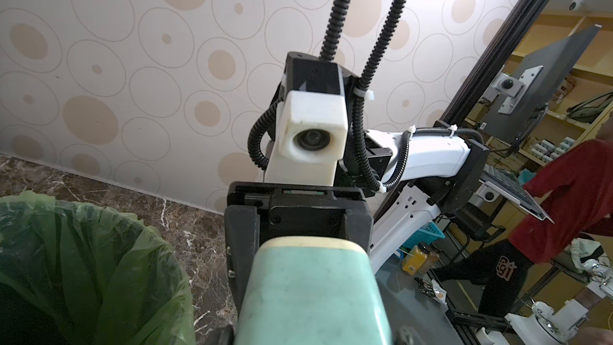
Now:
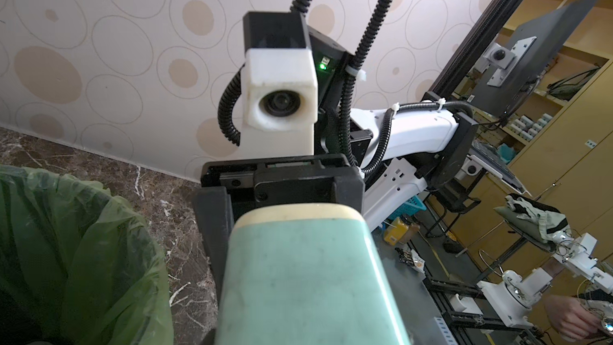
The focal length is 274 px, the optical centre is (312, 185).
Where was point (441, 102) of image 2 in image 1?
[453, 128]
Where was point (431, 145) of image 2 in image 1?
[444, 169]
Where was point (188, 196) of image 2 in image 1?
[209, 226]
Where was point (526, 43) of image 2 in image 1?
[534, 72]
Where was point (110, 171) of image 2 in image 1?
[139, 204]
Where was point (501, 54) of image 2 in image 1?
[509, 83]
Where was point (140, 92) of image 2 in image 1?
[168, 131]
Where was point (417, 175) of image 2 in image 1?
[429, 202]
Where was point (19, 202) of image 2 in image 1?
[68, 232]
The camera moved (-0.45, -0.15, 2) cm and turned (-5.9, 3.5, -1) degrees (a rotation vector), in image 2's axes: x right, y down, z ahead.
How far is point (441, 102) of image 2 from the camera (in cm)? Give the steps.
Match in image 1: (453, 128)
Lens distortion: small
With the camera's turn undone = (453, 128) rotated by (5.9, -3.5, 1) degrees = (437, 102)
Shift in x = 437 - 441 = -4 px, too small to triangulate
Depth ≈ 39.9 cm
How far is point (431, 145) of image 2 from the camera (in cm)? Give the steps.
Match in image 1: (444, 169)
Lens distortion: small
With the camera's turn undone = (444, 169) rotated by (5.9, -3.5, 1) degrees = (426, 143)
Shift in x = 426 - 431 = -5 px, too small to triangulate
Depth ≈ 40.5 cm
